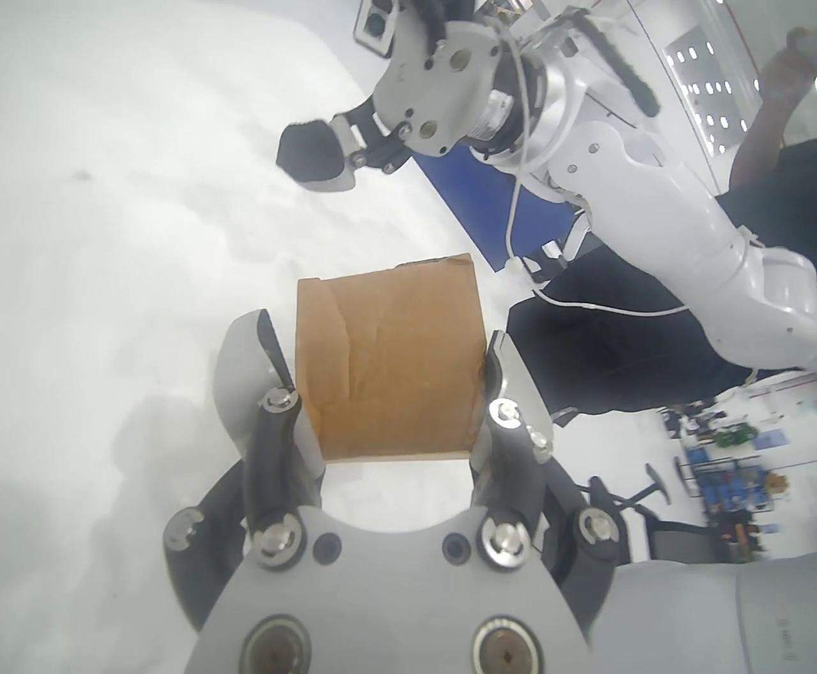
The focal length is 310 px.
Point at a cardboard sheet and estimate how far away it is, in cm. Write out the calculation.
Pixel: (390, 350)
Opposite edges: (296, 362), (484, 354)
Size in pixels = sqrt((484 - 296)**2 + (362 - 354)**2) = 188 px
Real size ~ 7.6 cm
Depth = focal length * real size / size in pixels = 310 * 7.6 / 188 = 12.5 cm
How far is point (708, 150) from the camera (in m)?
4.57
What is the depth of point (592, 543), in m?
0.07
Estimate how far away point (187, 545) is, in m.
0.06
